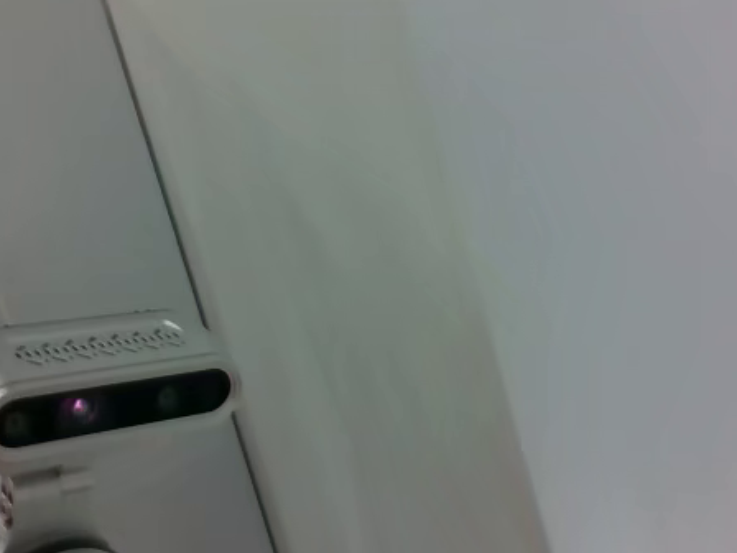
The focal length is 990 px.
The range from the camera to the spot at pixel (99, 270) is 5.7 feet.
The range from the camera to the spot at pixel (699, 499) is 2.1 feet.
The range from the camera to the spot at pixel (311, 468) is 5.2 feet.
The range from the camera to the spot at pixel (589, 479) is 2.4 feet.
The range from the camera to the spot at pixel (132, 101) is 5.8 feet.
The range from the camera to the spot at pixel (33, 81) is 5.6 feet.
Judging by eye, the spot at pixel (621, 86) is 2.0 feet from the camera.
